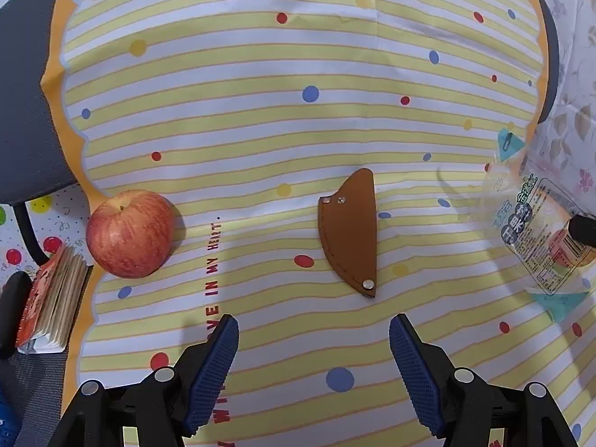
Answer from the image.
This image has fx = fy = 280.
Going straight to the red apple at [130, 234] from the brown leather sheath at [348, 231], does the wrist move toward the image's left or right side?
Answer:
Left
Once the image is turned upside down by a half-turn rotation, is the brown leather sheath at [348, 231] on the left or right of the red apple at [130, 234]?
Answer:
Left
